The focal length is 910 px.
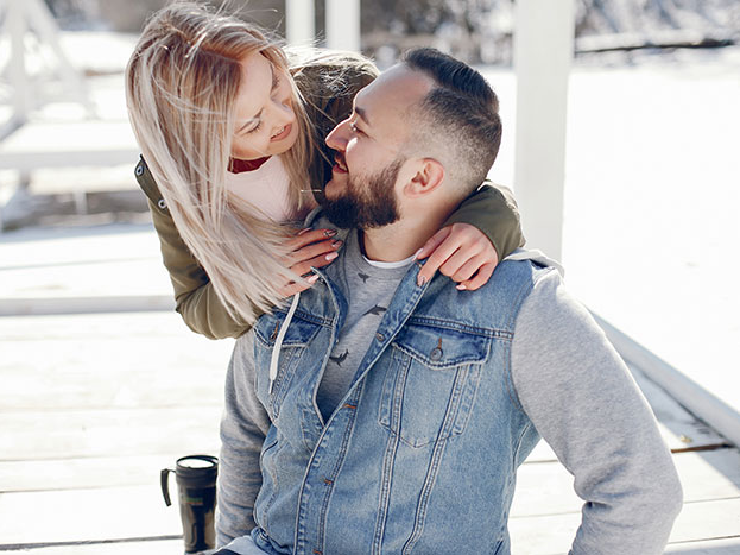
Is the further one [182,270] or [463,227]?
[182,270]

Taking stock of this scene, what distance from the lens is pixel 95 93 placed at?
30.1 ft

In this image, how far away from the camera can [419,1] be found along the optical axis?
13247mm

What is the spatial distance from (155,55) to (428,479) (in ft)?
2.58

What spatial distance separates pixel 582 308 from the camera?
1205 mm

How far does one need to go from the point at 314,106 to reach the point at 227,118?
0.28m

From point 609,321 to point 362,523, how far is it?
1962 millimetres

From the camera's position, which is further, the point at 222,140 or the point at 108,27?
the point at 108,27

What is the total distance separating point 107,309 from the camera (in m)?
3.33

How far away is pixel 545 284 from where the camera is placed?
1.22 meters

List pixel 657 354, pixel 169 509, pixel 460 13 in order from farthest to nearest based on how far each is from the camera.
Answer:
1. pixel 460 13
2. pixel 657 354
3. pixel 169 509

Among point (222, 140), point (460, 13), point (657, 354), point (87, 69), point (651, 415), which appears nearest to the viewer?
point (651, 415)

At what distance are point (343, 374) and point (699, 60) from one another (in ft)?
34.9

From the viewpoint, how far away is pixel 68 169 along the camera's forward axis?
6.76 meters

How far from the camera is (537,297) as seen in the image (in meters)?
1.21

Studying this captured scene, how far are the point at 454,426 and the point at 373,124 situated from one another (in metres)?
0.44

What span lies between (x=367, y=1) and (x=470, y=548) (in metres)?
12.7

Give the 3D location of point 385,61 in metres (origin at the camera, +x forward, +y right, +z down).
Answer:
(12.36, 0.21, -2.95)

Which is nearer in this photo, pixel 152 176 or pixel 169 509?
pixel 152 176

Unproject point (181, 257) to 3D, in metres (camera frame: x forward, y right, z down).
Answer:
(1.60, -0.33, -0.04)

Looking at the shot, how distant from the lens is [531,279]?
1.24 m

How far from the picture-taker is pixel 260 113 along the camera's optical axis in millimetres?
1512

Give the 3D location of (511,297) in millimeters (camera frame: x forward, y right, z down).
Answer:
(1225, 191, 27)
